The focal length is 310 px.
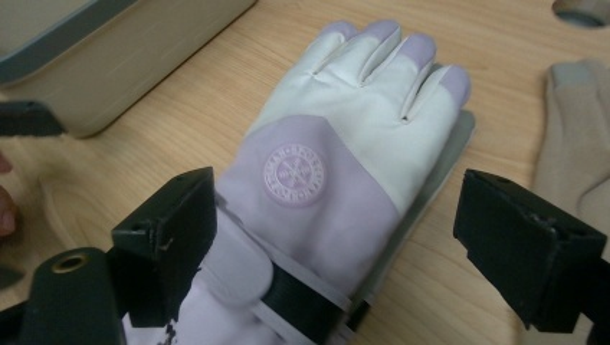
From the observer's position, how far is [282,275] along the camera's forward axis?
127mm

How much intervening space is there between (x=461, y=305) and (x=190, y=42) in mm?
306

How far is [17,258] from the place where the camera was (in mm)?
225

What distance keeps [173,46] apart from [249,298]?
0.826 feet

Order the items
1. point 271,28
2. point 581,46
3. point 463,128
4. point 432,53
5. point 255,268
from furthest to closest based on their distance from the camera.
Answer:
point 271,28 → point 581,46 → point 463,128 → point 432,53 → point 255,268

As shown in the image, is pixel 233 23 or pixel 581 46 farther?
pixel 233 23

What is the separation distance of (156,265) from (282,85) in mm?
141

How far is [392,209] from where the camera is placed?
0.141 metres

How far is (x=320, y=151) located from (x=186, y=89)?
7.70 inches

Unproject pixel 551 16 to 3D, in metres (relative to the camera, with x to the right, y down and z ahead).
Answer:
(0.217, -0.137, 0.273)

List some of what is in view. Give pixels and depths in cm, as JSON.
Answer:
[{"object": "top glove", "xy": [338, 144], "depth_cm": 15.2}]

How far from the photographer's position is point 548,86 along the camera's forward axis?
223 millimetres

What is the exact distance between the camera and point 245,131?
256 mm

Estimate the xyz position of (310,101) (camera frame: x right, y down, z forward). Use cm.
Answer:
(0.3, -3.7, 16.4)

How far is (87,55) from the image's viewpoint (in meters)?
0.230

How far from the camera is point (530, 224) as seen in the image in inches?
2.66

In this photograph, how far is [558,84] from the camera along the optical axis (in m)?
0.219

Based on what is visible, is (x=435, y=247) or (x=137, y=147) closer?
(x=435, y=247)
